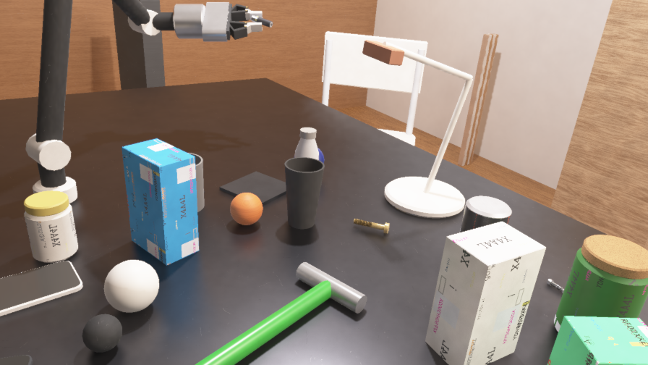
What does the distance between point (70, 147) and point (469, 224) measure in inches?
35.65

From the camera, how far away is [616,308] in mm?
591

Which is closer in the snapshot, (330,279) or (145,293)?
(145,293)

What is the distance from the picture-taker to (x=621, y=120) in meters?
1.92

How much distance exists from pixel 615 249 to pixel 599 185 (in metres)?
1.63

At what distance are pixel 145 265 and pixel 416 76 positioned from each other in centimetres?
160.4

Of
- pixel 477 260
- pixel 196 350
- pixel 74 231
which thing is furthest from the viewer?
pixel 74 231

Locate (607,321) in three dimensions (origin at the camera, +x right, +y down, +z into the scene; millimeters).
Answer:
(279, 136, 482)

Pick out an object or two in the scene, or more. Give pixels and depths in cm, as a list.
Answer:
- bolt [373,225]: 87.2 cm
- box [162,199]: 69.2 cm
- jar [50,226]: 69.6 cm

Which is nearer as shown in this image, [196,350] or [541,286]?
[196,350]

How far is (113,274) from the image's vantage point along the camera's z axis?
0.61m

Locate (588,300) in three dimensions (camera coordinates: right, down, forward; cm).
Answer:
(32.7, 14.6, 60.6)

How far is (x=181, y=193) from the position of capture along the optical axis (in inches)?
28.19

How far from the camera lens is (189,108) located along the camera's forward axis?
145.5 cm

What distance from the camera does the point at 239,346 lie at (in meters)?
0.57

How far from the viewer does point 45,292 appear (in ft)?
2.13

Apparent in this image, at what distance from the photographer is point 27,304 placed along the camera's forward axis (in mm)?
631

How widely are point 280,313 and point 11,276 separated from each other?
38.4 cm
